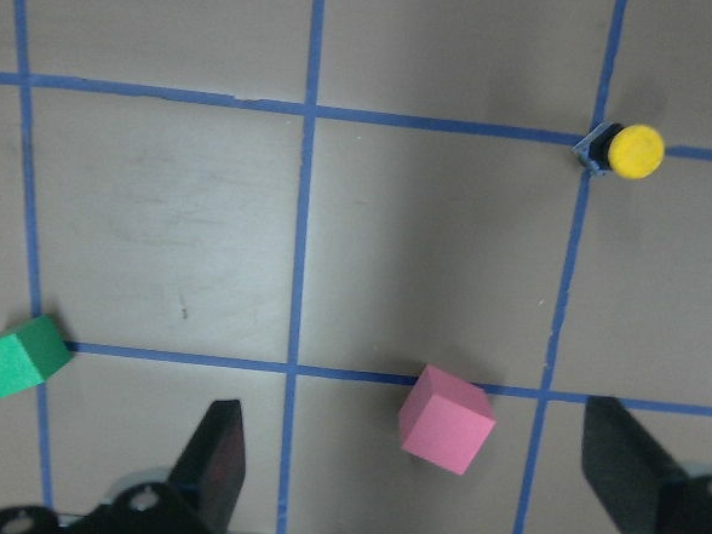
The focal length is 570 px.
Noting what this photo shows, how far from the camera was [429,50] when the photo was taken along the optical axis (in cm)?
45.7

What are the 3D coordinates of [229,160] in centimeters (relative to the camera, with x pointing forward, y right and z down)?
(48.4, -10.7, -9.0)

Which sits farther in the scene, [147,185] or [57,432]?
[57,432]

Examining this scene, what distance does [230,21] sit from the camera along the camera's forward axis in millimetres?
457

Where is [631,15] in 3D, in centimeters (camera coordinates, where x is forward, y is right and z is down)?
(44.5, 22.0, -20.1)

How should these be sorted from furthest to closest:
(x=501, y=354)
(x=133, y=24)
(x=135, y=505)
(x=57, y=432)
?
1. (x=57, y=432)
2. (x=501, y=354)
3. (x=133, y=24)
4. (x=135, y=505)

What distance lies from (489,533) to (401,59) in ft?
1.511

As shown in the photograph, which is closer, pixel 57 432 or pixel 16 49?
pixel 16 49

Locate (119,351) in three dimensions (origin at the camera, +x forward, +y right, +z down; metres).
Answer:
(0.531, -0.220, 0.079)

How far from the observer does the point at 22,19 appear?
1.515ft

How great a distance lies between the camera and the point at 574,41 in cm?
45.2

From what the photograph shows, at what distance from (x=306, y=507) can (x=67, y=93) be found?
43.8 centimetres

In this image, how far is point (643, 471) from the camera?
0.109 m

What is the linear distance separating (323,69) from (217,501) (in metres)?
0.402

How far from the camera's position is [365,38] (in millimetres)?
457

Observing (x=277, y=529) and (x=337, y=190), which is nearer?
(x=337, y=190)

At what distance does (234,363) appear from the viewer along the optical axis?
530 millimetres

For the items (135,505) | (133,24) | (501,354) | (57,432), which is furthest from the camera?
(57,432)

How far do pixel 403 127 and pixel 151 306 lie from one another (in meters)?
0.276

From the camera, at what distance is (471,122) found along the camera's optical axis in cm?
47.0

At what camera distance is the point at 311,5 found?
45.2 cm

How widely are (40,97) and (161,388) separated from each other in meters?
0.274

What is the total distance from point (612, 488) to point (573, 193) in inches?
15.59
